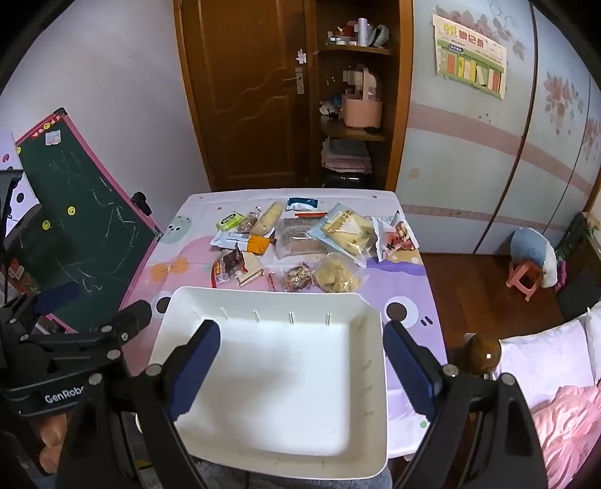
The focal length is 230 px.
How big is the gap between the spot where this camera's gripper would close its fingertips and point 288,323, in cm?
25.9

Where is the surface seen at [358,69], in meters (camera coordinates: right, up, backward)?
(0.260, 0.860, -0.758)

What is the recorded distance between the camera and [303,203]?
0.58m

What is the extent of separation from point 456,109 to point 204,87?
60.07 inches

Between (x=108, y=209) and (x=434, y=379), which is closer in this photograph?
(x=434, y=379)

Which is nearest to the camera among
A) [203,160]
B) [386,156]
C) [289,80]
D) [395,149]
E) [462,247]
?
[395,149]

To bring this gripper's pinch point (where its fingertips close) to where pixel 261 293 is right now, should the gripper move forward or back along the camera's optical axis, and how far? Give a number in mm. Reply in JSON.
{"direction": "forward", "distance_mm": 202}

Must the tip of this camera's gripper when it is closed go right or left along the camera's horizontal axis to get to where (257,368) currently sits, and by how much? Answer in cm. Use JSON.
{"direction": "left", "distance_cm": 7.0}

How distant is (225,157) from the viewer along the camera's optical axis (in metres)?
1.59

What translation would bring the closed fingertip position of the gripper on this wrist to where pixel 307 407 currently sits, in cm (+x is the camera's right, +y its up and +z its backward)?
(0.8, -17.7, -15.2)

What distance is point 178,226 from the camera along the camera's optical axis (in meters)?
0.58

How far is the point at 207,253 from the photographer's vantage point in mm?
505

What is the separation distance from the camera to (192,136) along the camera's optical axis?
1.38 m

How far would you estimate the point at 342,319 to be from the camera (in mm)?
368

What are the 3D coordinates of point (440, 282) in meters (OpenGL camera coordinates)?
(0.838, -0.142, -1.195)

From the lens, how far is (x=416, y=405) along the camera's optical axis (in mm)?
72

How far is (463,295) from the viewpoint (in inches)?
44.04

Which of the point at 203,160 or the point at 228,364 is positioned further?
the point at 203,160

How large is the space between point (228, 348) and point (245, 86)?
154.6 centimetres

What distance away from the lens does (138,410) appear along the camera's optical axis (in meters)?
0.05

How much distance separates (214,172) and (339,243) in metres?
1.61

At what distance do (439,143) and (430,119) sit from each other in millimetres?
128

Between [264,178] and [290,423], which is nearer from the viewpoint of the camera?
[290,423]

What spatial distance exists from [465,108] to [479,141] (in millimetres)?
190

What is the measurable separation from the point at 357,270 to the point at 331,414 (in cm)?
26.8

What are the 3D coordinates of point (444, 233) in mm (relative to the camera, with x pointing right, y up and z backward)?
(868, 158, -1198)

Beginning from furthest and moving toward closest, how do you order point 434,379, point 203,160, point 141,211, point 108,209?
point 203,160
point 141,211
point 108,209
point 434,379
